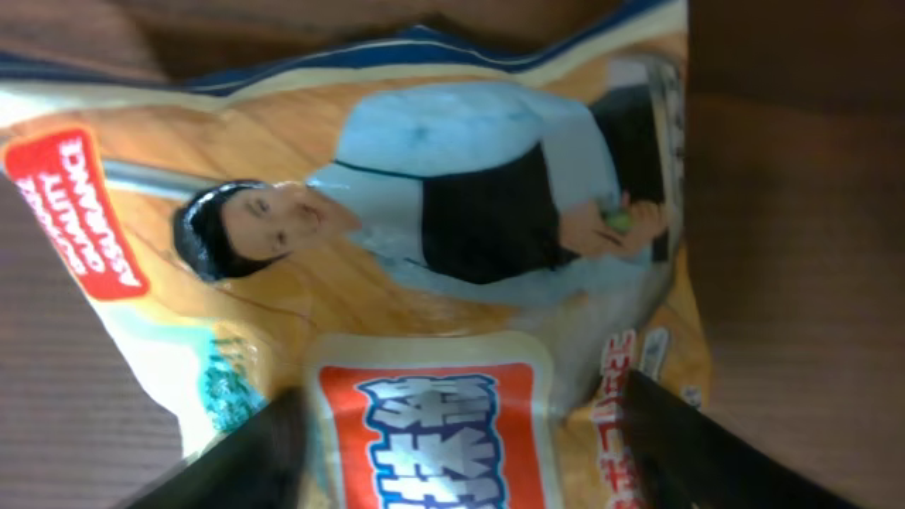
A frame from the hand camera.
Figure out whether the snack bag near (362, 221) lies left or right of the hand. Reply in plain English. Relative to the end effector, the snack bag near (362, 221) falls on the left.
